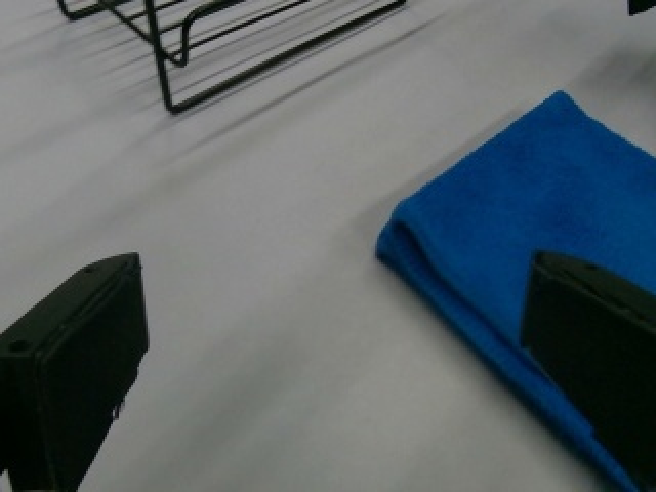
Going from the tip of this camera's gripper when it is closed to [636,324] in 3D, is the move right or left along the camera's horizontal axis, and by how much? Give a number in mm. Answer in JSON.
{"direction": "right", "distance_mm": 47}

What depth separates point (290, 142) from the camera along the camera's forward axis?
221 millimetres

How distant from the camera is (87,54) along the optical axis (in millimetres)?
234

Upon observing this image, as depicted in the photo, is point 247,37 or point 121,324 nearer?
point 121,324

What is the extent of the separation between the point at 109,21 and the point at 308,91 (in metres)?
0.130

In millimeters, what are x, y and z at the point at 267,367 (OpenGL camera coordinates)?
(-22, -43, -157)

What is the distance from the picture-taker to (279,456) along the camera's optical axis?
14.2 centimetres

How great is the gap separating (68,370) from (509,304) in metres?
0.156

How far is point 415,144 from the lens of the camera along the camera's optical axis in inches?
9.26

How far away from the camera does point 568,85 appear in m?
0.288

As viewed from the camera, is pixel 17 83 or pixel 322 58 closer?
pixel 17 83

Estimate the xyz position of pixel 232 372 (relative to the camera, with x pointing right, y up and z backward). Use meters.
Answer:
(-0.034, -0.044, -0.154)

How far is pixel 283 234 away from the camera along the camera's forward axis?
7.47 inches

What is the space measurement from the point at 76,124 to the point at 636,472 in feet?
0.772

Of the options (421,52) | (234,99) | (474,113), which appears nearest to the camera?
(234,99)

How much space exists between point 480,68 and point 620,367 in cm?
25.0

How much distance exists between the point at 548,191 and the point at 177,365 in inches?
7.05

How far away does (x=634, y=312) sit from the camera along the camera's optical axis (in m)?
0.074

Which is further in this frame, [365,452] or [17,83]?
[17,83]

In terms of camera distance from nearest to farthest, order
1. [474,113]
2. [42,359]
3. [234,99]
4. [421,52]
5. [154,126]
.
[42,359] < [154,126] < [234,99] < [474,113] < [421,52]

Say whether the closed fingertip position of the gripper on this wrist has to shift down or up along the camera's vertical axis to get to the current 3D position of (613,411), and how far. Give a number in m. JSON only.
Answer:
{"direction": "down", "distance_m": 0.021}

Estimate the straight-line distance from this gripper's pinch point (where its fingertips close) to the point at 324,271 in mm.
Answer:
71

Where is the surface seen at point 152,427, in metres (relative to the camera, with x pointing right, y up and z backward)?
(-0.057, -0.059, -0.139)

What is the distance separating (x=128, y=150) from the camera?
0.660 feet

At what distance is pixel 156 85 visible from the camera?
22.9cm

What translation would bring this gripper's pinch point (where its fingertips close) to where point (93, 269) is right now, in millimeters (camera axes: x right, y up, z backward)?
(-45, 2, 31)

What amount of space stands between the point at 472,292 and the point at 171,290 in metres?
0.115
